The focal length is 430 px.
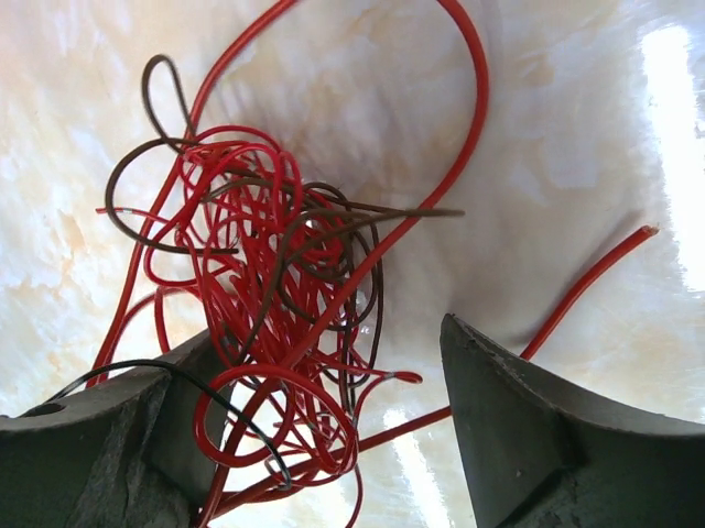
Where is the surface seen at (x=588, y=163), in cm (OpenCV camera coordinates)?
(6.3, -2.8, 11.4)

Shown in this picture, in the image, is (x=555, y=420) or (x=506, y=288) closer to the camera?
(x=555, y=420)

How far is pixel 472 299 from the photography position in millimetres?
144

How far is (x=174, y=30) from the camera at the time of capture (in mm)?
146

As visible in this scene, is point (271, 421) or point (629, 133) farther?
point (271, 421)

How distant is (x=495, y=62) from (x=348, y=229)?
6.2cm

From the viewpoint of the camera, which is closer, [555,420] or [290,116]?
[555,420]

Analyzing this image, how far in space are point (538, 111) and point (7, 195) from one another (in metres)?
0.254

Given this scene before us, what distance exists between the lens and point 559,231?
0.407 ft

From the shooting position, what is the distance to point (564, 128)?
0.371 ft

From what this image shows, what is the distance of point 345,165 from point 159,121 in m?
0.079

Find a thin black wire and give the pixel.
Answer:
(162, 364)

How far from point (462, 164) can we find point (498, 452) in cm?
7.8

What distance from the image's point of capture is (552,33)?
0.106 m

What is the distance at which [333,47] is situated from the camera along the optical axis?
0.420 feet

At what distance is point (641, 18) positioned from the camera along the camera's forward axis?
9.8cm

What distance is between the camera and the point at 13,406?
0.331 meters

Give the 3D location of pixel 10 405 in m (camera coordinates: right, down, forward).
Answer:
(-0.266, 0.107, 0.331)
